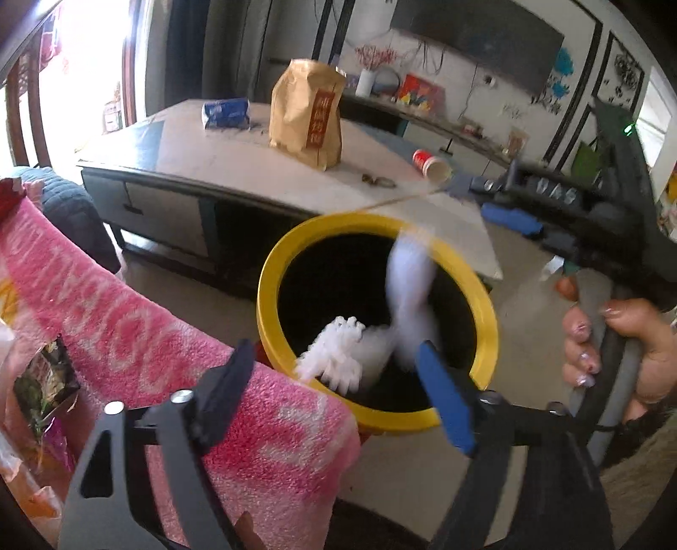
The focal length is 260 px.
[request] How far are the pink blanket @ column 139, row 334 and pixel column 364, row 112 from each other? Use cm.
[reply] 174 cm
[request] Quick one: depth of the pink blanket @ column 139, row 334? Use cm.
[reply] 13 cm
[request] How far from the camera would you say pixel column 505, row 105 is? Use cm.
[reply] 135 cm
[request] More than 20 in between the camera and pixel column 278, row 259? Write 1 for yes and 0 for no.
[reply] 0
